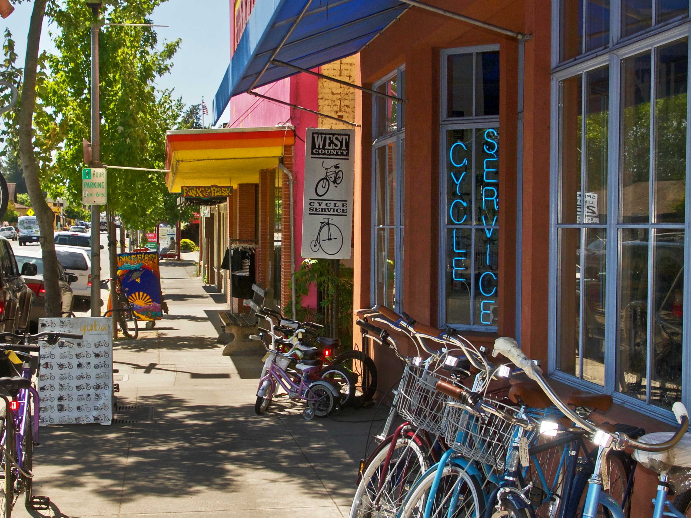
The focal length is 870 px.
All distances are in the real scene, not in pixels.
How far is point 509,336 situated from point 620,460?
12.1 ft

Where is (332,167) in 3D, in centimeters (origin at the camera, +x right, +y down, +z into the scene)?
(-14, -98, 918)

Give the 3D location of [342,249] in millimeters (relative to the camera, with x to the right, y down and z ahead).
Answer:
(-39, -103, 9306)

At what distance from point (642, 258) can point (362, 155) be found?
5.85 m

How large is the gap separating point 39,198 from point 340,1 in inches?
186

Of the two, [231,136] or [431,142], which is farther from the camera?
[231,136]

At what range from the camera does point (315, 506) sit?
591cm

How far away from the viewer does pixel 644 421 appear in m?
4.27

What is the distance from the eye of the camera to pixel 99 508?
5804mm

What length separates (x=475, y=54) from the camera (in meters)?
7.94

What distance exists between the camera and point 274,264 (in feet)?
59.3

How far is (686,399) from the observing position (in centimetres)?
405

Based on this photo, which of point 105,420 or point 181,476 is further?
point 105,420

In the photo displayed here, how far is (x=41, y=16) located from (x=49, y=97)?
24.2 ft

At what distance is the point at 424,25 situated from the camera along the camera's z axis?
25.1 feet

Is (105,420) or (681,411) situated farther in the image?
(105,420)

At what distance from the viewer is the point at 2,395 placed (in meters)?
5.07

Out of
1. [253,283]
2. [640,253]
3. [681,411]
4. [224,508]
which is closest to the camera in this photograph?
[681,411]

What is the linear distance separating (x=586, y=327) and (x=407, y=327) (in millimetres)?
1047

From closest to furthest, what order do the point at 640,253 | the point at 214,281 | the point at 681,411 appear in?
the point at 681,411, the point at 640,253, the point at 214,281

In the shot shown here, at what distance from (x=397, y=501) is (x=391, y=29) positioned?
17.9 feet

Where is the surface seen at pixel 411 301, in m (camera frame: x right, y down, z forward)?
(0.63, 0.40, 8.38)

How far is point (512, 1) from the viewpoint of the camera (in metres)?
6.59
